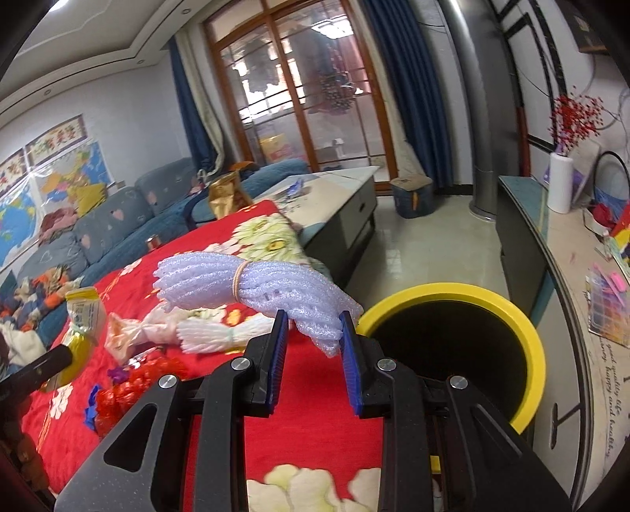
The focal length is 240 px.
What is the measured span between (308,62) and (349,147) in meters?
1.00

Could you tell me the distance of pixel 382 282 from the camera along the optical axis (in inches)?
45.42

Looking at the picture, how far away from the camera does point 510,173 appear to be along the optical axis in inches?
44.14

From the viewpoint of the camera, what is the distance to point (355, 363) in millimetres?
76

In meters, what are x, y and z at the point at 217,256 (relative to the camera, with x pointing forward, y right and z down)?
(0.154, -0.065, -0.001)

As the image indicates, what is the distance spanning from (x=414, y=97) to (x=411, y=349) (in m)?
1.69

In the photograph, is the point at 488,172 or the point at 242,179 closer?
the point at 488,172

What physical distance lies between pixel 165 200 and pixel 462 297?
2.96m

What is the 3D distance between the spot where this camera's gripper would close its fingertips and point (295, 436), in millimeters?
107

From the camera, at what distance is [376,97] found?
1.68 m

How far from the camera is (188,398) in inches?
2.52

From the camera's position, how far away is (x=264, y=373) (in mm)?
75

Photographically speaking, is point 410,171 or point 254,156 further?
point 254,156

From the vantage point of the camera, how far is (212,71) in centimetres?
195.3

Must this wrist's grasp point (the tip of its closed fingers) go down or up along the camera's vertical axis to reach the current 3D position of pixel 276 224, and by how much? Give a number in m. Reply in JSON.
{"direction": "up", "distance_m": 0.113}

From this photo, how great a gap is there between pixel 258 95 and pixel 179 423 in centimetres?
285.6

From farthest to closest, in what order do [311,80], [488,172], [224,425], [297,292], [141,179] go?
[141,179], [311,80], [488,172], [297,292], [224,425]

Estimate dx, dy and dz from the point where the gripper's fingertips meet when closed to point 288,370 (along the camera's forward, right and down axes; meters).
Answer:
(0.086, -0.025, 0.071)

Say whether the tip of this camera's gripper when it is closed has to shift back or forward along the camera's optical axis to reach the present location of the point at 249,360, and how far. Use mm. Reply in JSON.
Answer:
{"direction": "back", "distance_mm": 51}

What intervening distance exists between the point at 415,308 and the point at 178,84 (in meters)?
3.16

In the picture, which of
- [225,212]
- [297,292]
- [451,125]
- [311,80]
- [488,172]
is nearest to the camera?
[297,292]

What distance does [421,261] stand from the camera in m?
1.21

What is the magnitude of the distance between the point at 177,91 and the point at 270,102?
46.84 inches

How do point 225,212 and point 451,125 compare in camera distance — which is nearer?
point 225,212

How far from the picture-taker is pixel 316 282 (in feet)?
0.43

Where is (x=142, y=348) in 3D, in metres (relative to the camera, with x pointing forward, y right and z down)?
(0.291, -0.269, 0.142)

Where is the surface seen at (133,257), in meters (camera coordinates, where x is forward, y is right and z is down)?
(1.587, -1.482, -0.006)
